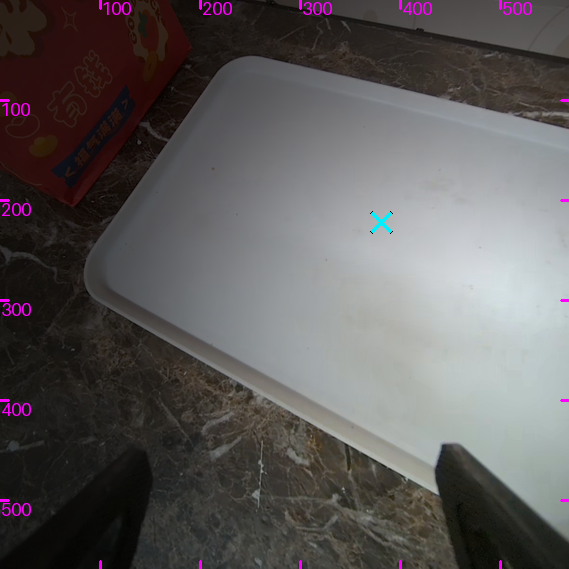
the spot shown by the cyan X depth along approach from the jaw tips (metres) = 0.182
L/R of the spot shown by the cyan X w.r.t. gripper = right
